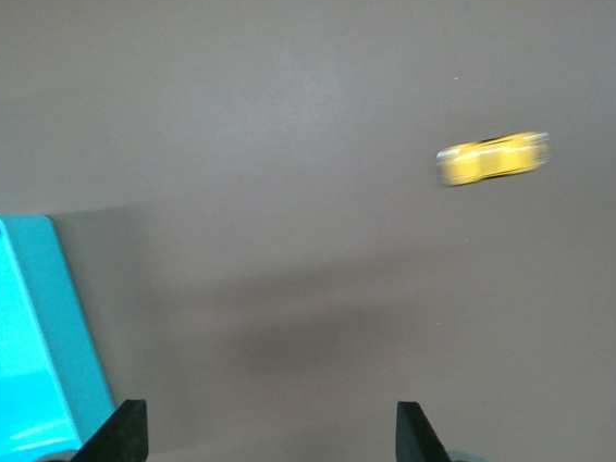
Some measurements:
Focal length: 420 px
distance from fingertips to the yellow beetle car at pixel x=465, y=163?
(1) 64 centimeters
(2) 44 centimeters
2
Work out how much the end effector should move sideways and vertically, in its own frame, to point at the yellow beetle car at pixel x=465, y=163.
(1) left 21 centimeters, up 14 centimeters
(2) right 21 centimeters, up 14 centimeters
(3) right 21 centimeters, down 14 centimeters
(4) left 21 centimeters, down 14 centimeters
2
